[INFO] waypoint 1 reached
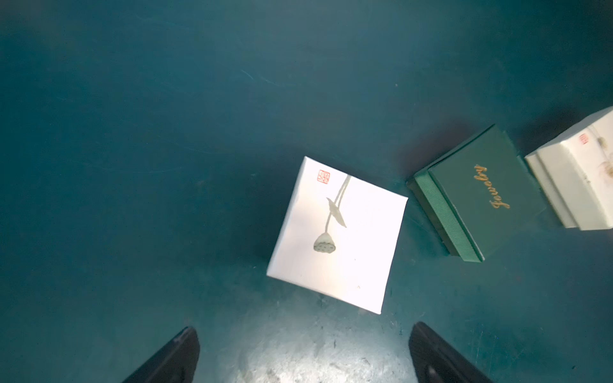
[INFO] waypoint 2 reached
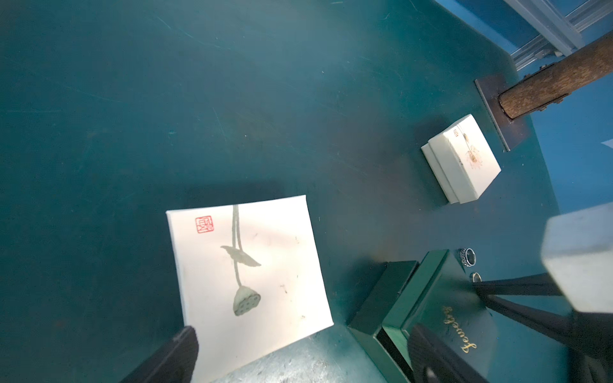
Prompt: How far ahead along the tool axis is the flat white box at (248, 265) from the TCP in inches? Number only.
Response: 1.4

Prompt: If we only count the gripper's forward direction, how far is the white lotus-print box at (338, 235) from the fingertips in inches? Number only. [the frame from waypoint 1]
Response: 2.8

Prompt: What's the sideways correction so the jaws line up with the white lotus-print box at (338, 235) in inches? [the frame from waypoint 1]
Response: right: 1.0

